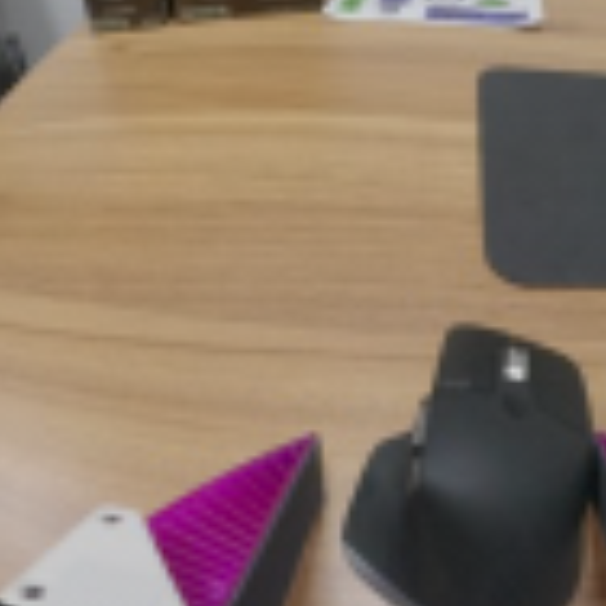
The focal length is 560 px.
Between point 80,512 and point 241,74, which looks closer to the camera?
point 80,512

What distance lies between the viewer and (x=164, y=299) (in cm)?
27.6

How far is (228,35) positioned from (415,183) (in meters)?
0.27

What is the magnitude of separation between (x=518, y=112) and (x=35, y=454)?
34.1cm

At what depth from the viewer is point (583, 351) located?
0.722ft

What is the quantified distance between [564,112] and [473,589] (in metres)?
0.30

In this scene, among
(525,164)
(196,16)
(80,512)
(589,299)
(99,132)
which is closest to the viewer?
(80,512)

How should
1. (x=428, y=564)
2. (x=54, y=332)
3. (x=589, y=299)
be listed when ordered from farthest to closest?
(x=54, y=332)
(x=589, y=299)
(x=428, y=564)

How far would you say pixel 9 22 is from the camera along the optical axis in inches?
77.33

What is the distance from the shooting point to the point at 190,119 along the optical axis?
0.38 metres

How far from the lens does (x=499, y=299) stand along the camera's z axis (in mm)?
245

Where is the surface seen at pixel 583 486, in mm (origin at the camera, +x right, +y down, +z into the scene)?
(76, 55, 141)

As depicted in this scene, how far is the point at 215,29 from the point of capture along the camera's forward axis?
1.571 ft

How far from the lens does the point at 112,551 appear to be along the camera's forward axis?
3.99 inches

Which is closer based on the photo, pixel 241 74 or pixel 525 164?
pixel 525 164

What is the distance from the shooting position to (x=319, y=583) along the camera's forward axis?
7.19 inches

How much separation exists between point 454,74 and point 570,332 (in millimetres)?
232

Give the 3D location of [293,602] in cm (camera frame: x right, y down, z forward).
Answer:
(-1.0, 10.5, 18.0)

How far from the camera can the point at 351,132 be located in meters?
0.34

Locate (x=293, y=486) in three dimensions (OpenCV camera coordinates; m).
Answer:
(-0.004, 0.047, 0.141)

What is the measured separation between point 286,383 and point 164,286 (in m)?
0.09

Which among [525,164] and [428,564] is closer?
[428,564]

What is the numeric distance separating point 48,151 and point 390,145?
0.844 feet
